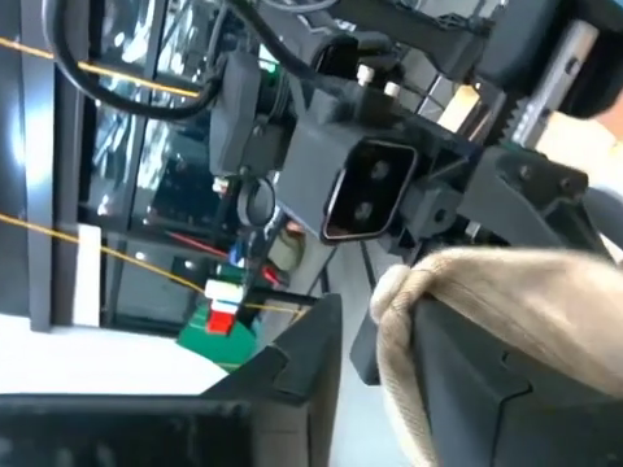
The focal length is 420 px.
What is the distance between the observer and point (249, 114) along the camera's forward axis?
0.220 m

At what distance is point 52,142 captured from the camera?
3.209 m

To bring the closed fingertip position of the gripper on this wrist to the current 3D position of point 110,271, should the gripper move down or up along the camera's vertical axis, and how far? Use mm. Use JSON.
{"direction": "down", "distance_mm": 353}

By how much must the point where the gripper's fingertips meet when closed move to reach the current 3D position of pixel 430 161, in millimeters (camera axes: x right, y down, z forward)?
(37, -53, 82)

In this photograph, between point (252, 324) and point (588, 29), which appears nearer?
point (588, 29)

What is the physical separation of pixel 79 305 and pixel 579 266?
4.882m

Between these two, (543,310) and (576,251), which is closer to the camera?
(543,310)

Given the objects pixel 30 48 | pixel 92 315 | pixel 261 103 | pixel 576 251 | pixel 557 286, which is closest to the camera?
pixel 557 286

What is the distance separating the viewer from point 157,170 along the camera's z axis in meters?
3.762

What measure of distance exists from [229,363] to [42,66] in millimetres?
3287

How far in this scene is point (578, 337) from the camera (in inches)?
3.58

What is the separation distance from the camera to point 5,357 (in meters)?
3.793

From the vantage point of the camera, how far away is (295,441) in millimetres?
46

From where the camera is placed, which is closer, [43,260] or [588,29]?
[588,29]

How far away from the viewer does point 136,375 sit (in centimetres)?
426.0

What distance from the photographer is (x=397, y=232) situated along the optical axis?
0.662 ft

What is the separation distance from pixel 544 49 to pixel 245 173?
0.157m

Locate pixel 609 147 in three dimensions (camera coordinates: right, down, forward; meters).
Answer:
(0.357, -0.104, 0.476)

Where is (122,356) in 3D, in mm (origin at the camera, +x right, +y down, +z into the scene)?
(-1903, 1243, 4368)

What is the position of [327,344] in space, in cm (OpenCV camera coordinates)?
(0.3, 2.0, 7.4)

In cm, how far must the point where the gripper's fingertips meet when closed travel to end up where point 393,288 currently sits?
0.7

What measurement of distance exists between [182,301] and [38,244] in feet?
4.674

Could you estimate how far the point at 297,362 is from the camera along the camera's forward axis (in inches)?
2.63

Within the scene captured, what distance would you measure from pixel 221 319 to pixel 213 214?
4.996 feet

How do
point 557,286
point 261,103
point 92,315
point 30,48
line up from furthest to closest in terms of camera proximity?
point 92,315 > point 30,48 > point 261,103 > point 557,286

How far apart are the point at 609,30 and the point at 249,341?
4852 millimetres

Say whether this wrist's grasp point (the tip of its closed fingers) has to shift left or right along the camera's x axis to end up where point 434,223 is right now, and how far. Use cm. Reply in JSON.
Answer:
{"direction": "right", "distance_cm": 3.9}
